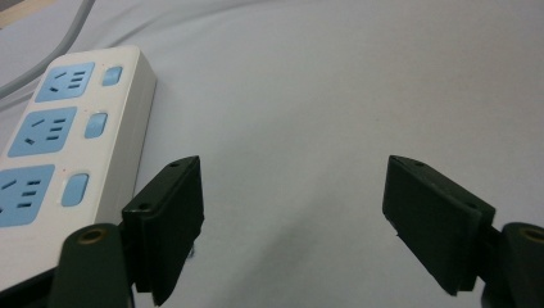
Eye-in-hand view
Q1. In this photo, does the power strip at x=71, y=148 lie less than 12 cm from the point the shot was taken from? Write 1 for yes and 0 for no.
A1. 0

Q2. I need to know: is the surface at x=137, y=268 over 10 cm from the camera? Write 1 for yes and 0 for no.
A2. 0

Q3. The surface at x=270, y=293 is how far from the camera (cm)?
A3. Roughly 13.6 cm from the viewpoint.

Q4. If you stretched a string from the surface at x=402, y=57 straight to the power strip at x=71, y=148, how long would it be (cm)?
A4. That's roughly 23.2 cm.

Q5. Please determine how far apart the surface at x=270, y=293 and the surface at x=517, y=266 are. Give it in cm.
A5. I get 10.6 cm.

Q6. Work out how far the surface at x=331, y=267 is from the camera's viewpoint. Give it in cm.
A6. Its depth is about 13.9 cm.

